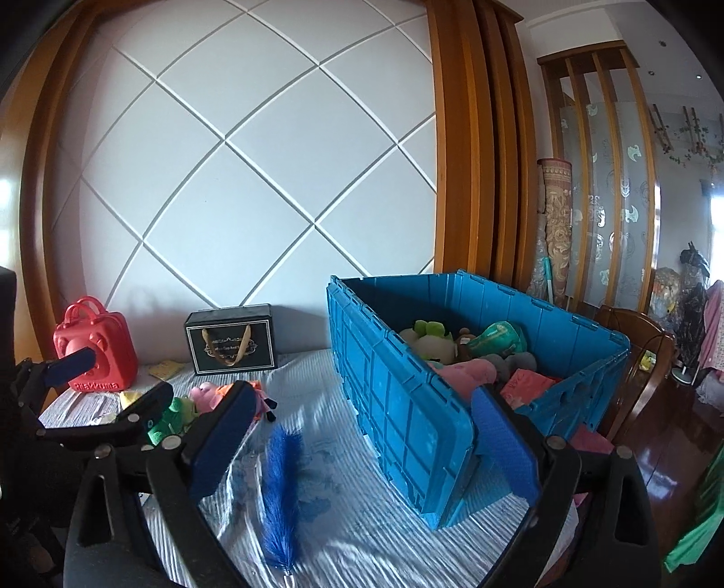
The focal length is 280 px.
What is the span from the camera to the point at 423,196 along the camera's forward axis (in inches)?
38.33

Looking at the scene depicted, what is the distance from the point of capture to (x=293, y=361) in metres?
0.894

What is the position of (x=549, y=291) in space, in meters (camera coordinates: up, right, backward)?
(0.073, 0.904, -1.121)

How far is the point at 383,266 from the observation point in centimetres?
100.6

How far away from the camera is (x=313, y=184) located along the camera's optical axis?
839mm

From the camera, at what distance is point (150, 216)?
0.678 m

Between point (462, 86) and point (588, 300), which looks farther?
point (588, 300)

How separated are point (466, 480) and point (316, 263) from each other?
0.810 m

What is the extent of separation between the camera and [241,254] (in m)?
0.831

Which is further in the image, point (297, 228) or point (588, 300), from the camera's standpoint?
point (588, 300)

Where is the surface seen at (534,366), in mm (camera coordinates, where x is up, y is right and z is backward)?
(-122, 351, -478)

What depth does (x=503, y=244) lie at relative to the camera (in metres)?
0.978

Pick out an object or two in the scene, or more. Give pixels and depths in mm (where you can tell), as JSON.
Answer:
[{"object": "gold ribbon", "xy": [246, 341], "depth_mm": 772}, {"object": "orange dress", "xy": [225, 389]}, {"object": "red bear-faced case", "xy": [113, 350]}, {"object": "wooden chair", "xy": [640, 329]}, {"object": "green plush", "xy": [174, 414], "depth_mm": 483}, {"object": "blue plastic crate", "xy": [407, 407], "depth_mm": 280}]

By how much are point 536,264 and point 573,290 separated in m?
0.436

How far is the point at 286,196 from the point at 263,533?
2.907 feet

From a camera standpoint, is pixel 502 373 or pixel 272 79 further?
pixel 272 79

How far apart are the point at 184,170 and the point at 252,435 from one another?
80.4 cm

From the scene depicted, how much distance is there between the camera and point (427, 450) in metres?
0.248
